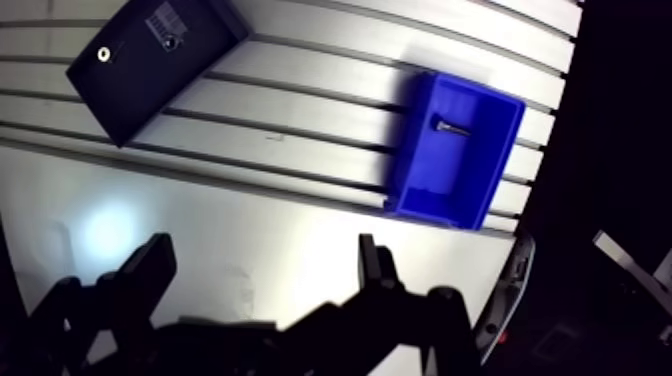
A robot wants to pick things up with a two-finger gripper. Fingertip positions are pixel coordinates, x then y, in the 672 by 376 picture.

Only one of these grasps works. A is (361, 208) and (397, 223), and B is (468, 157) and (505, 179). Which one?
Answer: B

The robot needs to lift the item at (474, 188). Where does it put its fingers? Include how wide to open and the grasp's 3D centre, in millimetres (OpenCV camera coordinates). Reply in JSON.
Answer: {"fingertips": [[389, 138], [429, 152]], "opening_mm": 45, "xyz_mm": [81, -55, 393]}

